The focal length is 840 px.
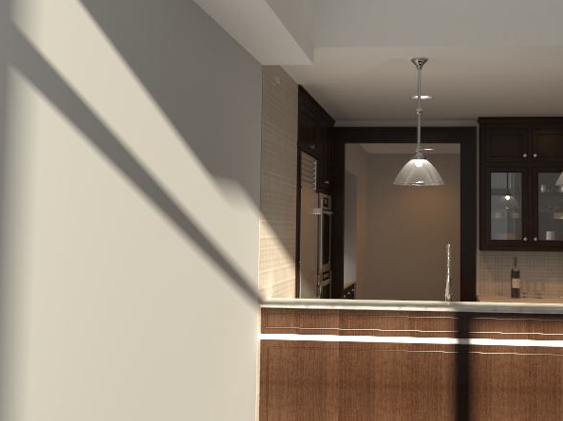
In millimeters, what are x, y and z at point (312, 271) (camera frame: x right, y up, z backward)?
(263, -505, -6981)

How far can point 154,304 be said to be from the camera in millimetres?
3152

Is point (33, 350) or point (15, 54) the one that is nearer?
point (15, 54)

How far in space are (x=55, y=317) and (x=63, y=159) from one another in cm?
43

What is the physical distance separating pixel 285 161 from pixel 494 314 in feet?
5.86

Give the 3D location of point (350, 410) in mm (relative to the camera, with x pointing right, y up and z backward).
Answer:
(403, -1151, -4889)

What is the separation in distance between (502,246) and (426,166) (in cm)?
294

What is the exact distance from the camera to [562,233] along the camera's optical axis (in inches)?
298

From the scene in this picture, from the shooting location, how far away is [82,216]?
2.51 meters

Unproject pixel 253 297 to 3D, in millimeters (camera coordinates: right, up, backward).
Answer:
(-152, -490, -4809)

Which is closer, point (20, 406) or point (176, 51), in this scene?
point (20, 406)

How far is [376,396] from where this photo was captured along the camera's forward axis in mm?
4865

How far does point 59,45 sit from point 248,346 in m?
2.67

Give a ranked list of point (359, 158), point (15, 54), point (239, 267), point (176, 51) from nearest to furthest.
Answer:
point (15, 54)
point (176, 51)
point (239, 267)
point (359, 158)

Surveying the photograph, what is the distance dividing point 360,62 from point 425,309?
1624 mm

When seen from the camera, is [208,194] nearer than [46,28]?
No

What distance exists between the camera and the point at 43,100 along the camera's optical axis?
2.26 m

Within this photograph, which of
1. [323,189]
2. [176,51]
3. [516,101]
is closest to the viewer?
[176,51]

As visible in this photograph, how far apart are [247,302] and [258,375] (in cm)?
56

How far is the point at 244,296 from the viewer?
458 cm

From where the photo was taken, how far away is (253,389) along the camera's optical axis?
4.82 metres

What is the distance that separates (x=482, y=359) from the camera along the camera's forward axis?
15.6ft

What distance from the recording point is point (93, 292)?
2.61 m
